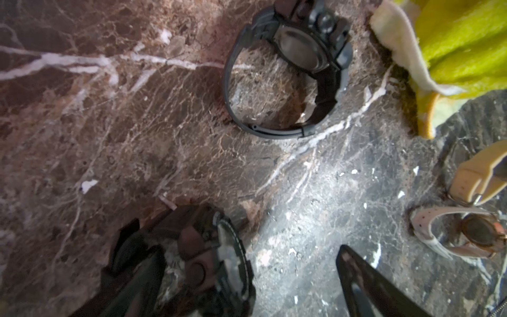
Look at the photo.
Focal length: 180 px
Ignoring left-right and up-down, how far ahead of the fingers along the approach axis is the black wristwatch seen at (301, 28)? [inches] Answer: 2.1 in
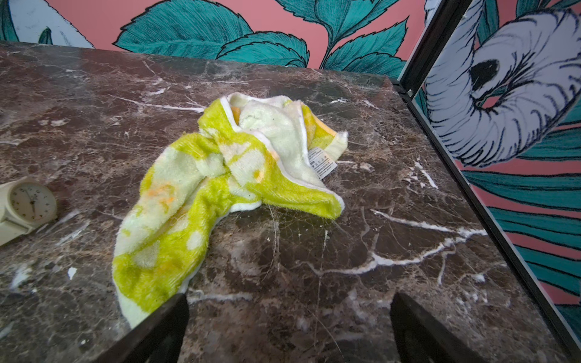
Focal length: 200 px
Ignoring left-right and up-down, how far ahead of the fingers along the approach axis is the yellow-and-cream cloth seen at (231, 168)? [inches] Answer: 3.7 in
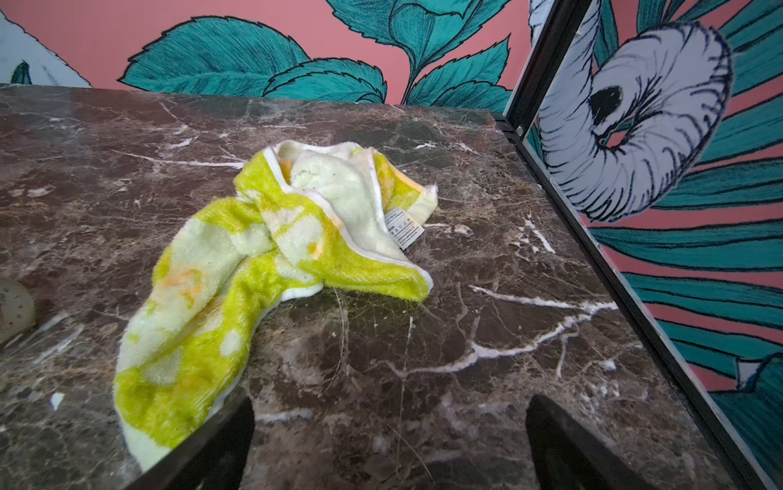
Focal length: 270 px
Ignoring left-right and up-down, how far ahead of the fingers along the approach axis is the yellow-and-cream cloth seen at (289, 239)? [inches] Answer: 3.6 in
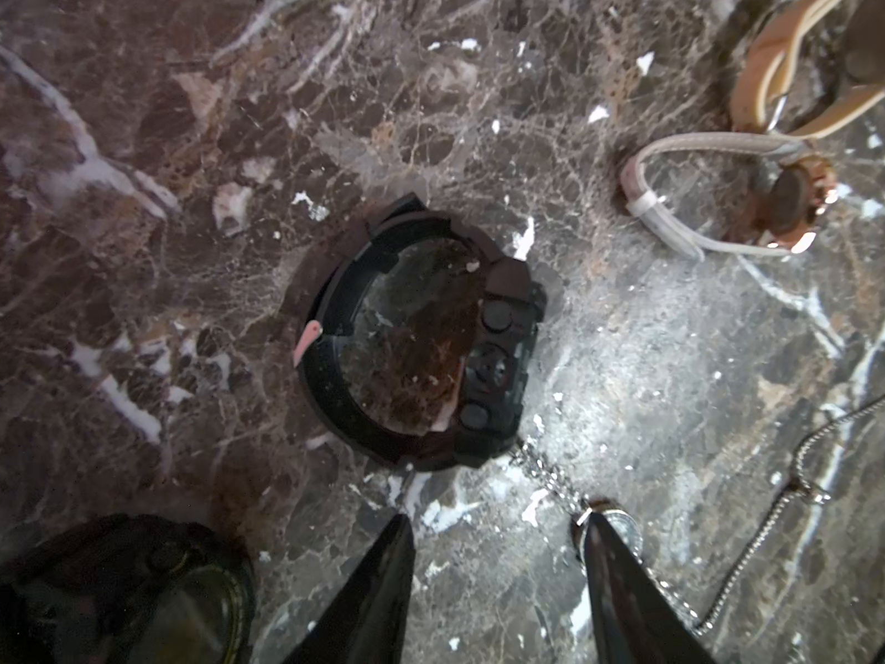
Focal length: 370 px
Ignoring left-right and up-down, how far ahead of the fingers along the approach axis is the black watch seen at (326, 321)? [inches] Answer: 1.8 in
